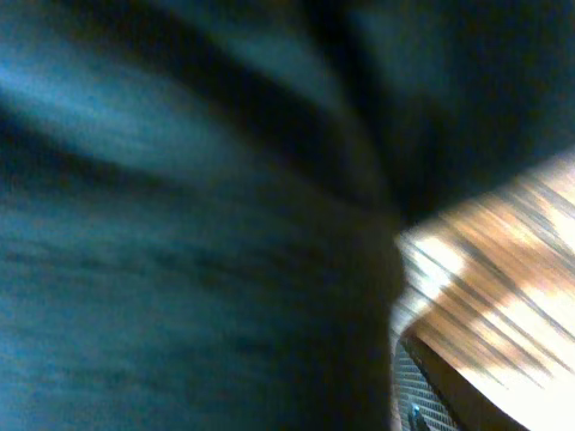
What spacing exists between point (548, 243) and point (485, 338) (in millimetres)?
27

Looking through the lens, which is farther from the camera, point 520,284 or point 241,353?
point 241,353

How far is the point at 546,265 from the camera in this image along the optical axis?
0.07m

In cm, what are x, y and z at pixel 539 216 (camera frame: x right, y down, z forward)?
(4.6, 0.0, 6.7)

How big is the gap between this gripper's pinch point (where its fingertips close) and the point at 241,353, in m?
0.02

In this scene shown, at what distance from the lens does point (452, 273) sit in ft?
0.26

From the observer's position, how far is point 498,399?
0.09m

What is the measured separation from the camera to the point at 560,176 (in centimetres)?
6.3

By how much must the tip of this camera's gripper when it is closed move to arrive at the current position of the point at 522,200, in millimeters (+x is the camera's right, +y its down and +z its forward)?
(35, -37, -27)

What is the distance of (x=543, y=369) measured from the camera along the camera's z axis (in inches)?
3.21

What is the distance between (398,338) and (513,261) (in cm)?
3.5

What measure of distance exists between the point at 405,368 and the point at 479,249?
0.03 m

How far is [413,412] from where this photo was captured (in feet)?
0.27

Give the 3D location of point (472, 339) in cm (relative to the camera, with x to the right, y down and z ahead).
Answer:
(4.2, 2.8, 8.5)

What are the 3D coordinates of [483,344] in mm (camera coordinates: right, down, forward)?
(45, 29, 85)

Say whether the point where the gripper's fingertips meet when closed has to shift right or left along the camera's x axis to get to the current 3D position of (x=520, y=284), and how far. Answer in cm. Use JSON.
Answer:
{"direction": "right", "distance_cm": 3.9}

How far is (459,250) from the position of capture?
3.05 inches

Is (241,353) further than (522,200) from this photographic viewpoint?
Yes

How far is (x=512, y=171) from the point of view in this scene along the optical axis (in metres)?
0.07

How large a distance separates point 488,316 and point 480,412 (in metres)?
0.03

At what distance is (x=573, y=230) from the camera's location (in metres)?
0.07
